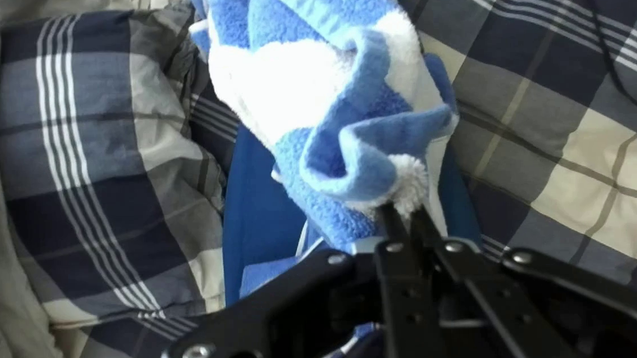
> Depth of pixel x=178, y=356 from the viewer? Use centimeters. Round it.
8 centimeters from the camera.
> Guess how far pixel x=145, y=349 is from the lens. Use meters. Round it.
Around 0.57 meters.
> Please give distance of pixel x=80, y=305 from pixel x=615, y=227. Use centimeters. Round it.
I'd say 68 centimeters.
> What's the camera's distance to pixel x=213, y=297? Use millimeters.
550 millimeters.
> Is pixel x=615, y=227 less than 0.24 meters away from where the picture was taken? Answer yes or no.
No.
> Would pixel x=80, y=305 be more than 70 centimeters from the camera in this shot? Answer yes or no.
No.
